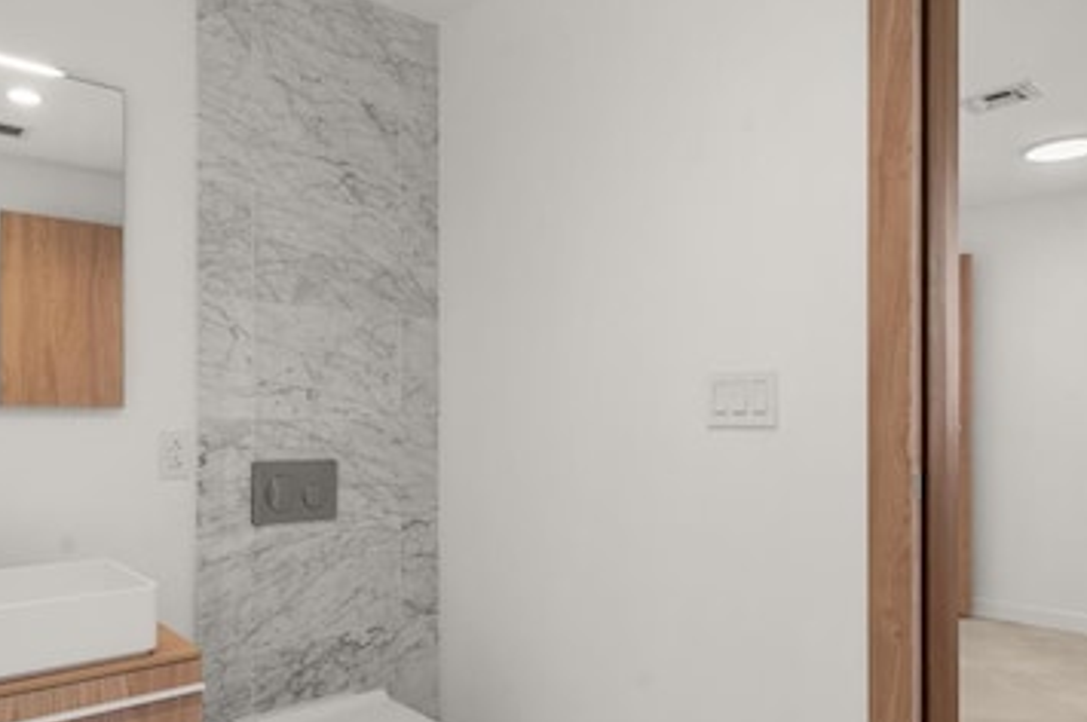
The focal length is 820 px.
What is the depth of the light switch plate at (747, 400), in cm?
172.2
